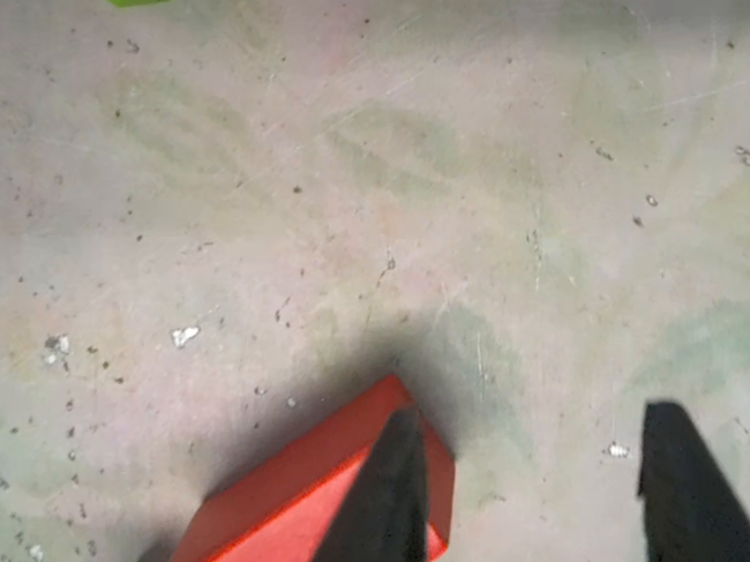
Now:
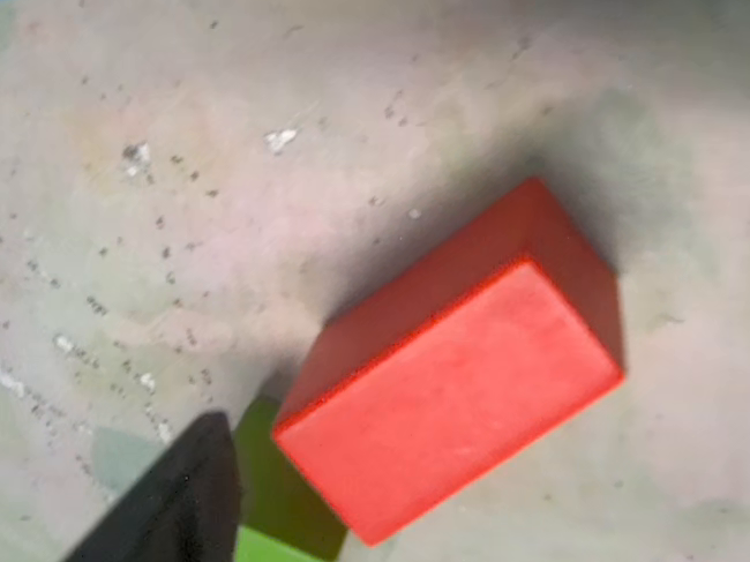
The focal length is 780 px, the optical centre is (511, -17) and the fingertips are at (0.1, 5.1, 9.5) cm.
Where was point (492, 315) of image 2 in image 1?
[348, 492]
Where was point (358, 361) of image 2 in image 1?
[232, 533]
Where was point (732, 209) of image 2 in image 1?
[547, 403]
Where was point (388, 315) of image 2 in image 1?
[261, 491]
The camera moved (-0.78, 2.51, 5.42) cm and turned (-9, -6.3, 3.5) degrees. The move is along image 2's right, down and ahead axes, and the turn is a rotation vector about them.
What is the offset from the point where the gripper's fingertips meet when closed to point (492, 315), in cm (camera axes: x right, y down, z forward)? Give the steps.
Same point in image 1: (348, 492)
Lens distortion: small, but non-square pixels can throw off triangulation
Depth ≈ 13.5 cm
Right of the camera ≈ -0.3 cm
Down from the camera ≈ 5.4 cm
Offset = (right, down, depth) − fingertips = (-0.3, 5.4, 13.5) − (0.1, 5.1, 9.5) = (-0.4, 0.3, 4.0) cm
Is that point where the fingertips would close? no
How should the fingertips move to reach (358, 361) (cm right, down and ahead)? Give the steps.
Same point in image 1: (232, 533)
Lens distortion: small, but non-square pixels can throw off triangulation
Depth ≈ 14.3 cm
Right of the camera ≈ -2.8 cm
Down from the camera ≈ 6.5 cm
Offset = (right, down, depth) − fingertips = (-2.8, 6.5, 14.3) − (0.1, 5.1, 9.5) = (-2.9, 1.4, 4.8) cm
Is that point where the fingertips would close? no
